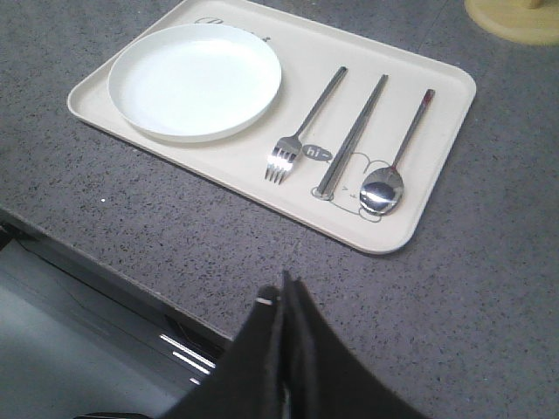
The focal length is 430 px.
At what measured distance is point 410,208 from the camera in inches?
15.22

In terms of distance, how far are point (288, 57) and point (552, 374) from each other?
40.1cm

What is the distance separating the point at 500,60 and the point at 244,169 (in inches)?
13.34

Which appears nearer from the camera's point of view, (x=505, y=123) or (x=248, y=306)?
(x=248, y=306)

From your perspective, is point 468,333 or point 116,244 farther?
point 116,244

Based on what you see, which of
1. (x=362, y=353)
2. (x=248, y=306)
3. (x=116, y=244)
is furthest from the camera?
(x=116, y=244)

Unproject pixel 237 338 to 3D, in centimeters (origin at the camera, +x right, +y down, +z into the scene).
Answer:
(-0.8, 2.8, 8.6)

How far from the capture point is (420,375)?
0.307 meters

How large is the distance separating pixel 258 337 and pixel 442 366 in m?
0.273

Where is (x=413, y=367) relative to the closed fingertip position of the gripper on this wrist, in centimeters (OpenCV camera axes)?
(9.5, 8.8, 19.4)

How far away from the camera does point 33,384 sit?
3.491 feet

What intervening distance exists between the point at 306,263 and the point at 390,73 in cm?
26.3

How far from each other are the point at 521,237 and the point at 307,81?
267 millimetres

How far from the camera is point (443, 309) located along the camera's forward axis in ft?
1.100

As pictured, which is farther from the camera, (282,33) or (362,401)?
(282,33)

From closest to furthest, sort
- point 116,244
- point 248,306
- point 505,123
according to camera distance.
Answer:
point 248,306 < point 116,244 < point 505,123

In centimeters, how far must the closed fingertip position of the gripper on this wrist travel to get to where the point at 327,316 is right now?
22.6

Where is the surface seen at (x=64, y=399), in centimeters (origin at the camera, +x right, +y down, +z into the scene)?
(-51.2, 48.2, 104.5)

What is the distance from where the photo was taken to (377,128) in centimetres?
44.5

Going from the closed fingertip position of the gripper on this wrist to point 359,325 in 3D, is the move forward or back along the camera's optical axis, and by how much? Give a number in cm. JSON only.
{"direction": "forward", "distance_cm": 21.2}

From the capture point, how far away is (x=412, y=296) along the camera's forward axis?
0.341 metres

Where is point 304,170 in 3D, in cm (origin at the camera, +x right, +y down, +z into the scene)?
(2.7, -2.8, 41.3)

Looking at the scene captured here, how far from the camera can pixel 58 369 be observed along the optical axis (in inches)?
42.60

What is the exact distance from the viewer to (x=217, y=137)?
0.420 metres

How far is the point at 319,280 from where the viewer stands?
0.349m

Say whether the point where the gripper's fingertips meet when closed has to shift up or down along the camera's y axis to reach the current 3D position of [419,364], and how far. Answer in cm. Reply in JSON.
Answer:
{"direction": "down", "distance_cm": 8.7}

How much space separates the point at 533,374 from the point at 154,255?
0.300m
